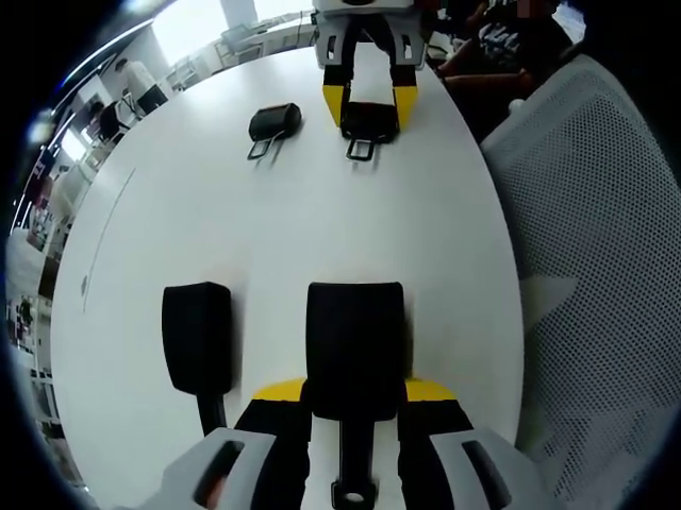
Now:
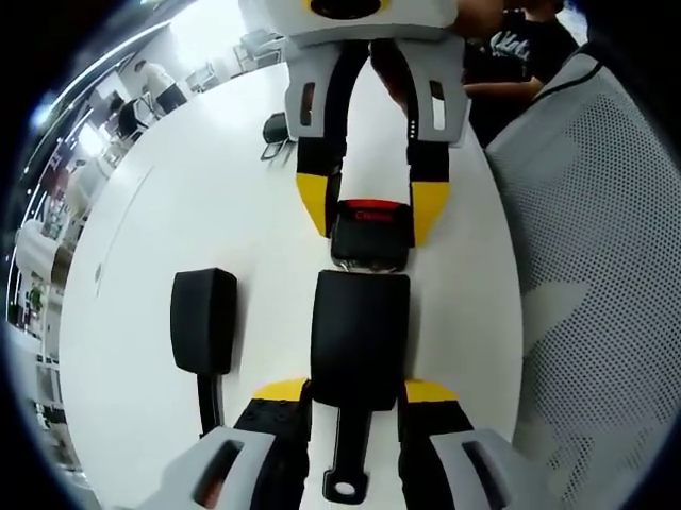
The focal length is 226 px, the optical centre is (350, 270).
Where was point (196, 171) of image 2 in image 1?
[179, 173]
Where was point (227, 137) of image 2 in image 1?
[210, 136]
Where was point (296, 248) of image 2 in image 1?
[291, 254]
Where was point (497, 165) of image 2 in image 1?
[491, 161]
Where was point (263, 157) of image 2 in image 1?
[250, 156]
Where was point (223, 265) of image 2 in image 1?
[215, 276]
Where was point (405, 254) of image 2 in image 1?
moved
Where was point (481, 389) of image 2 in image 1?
[486, 388]
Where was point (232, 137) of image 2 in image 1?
[216, 135]
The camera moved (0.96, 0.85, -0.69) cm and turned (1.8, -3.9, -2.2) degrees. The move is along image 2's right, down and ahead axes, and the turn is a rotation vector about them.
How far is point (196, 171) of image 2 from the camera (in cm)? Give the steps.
Match in image 1: (179, 173)
Lens distortion: too large to triangulate
Depth ≈ 22.1 cm
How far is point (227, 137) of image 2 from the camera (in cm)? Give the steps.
Match in image 1: (210, 136)
Lens distortion: too large to triangulate
Depth ≈ 24.1 cm
